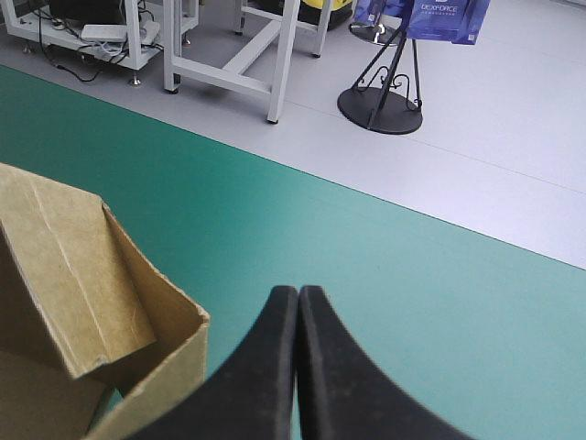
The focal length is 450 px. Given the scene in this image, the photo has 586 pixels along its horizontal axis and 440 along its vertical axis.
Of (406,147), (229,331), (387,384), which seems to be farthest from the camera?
(406,147)

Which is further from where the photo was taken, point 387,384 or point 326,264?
point 326,264

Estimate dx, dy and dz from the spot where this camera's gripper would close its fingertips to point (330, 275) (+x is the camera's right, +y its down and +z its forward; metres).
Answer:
(0.046, 0.063, 0.441)

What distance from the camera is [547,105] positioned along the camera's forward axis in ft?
8.370

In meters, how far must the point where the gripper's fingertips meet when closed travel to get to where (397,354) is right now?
0.412

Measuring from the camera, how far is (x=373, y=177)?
1.788 m

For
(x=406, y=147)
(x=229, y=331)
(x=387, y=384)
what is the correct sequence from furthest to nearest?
(x=406, y=147)
(x=229, y=331)
(x=387, y=384)

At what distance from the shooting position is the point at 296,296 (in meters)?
0.110

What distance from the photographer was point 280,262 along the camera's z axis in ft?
1.852

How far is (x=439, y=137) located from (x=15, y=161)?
183.6 centimetres

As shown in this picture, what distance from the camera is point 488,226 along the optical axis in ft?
5.484

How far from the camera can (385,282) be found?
1.867 ft

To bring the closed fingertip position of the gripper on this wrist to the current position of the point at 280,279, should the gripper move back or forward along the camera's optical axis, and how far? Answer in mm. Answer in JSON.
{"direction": "forward", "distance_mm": 422}

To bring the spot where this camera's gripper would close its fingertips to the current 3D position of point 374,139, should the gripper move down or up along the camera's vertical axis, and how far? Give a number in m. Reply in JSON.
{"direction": "up", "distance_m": 0.292}

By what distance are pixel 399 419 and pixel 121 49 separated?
2.109 meters

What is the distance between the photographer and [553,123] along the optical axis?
239.5 centimetres

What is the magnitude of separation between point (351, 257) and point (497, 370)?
0.678 ft

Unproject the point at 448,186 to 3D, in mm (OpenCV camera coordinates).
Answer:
(626, -49, 1820)

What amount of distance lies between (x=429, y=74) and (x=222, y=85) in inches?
51.24

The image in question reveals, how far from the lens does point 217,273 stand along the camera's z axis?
535 mm

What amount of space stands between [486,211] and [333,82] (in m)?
1.052

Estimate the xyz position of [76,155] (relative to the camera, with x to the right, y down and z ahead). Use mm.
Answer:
(-310, -62, 656)

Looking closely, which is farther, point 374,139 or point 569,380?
point 374,139

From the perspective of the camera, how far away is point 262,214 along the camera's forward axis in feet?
2.050

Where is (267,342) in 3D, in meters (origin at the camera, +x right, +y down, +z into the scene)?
(-0.005, 0.028, 0.089)

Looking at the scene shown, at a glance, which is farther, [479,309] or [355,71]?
[355,71]

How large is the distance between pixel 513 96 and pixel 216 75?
5.555 feet
